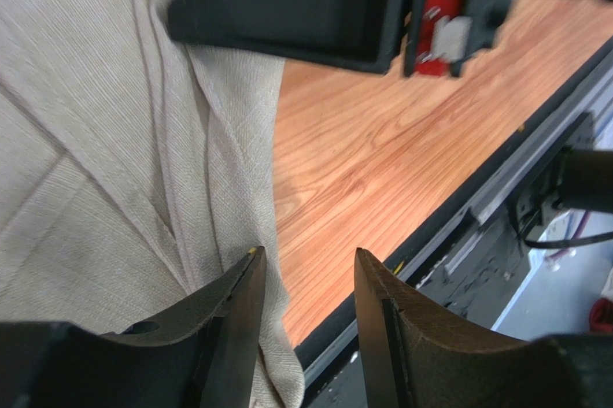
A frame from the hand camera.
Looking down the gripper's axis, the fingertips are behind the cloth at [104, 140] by 0.9 in.
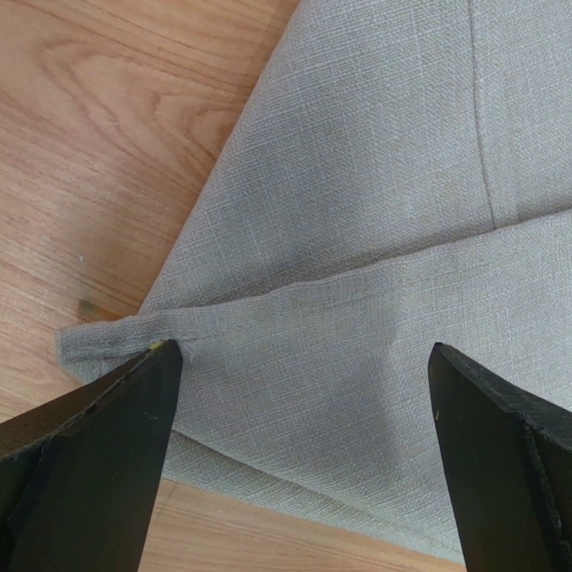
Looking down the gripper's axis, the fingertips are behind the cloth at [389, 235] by 1.4 in.
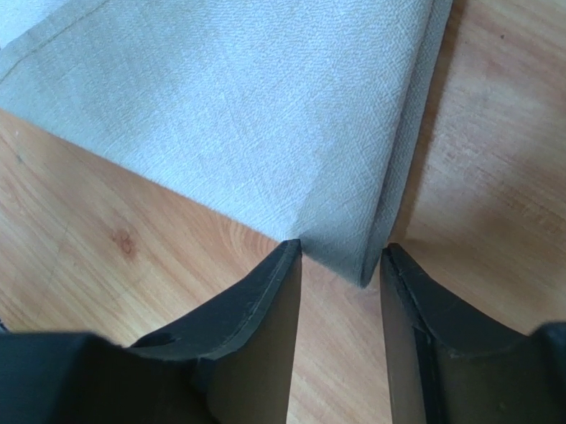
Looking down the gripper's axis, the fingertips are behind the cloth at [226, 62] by 2.4 in.
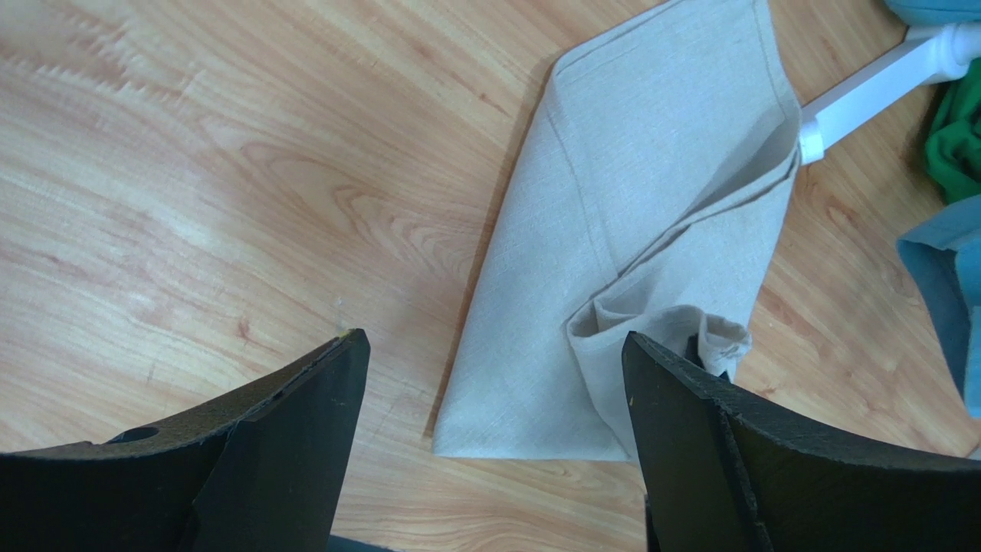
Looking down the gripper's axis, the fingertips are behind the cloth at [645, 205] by 6.4 in.
